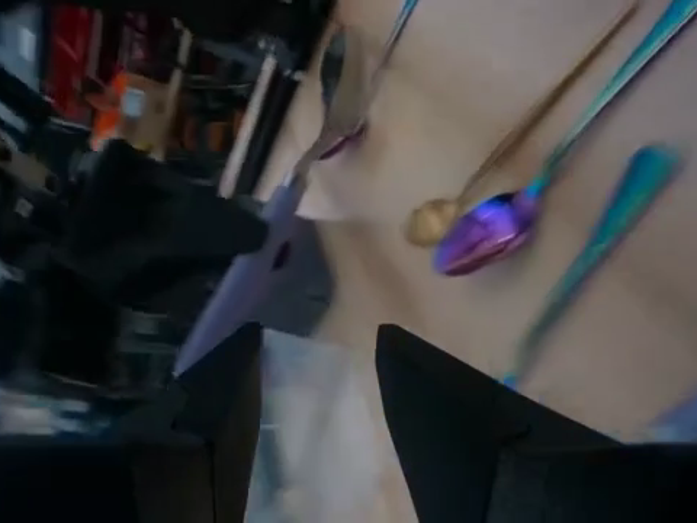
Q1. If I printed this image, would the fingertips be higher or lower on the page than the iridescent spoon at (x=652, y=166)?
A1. Lower

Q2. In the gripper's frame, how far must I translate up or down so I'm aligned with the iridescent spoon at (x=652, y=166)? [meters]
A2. 0.026m up

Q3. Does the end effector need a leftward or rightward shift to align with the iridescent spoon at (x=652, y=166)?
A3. Right

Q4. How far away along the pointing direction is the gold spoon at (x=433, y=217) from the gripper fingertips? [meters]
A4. 0.219m

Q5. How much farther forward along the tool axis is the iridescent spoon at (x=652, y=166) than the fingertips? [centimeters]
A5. 11.8cm

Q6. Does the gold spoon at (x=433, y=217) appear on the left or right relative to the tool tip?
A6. Right

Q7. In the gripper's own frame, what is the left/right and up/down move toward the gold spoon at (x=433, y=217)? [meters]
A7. 0.090m right, 0.023m down

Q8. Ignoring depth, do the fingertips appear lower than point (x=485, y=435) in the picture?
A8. No

